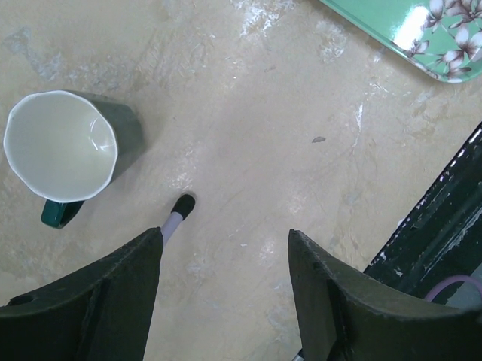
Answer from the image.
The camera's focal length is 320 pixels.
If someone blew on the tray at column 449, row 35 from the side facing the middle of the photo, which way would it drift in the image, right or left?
right
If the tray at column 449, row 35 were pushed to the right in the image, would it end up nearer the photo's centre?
no
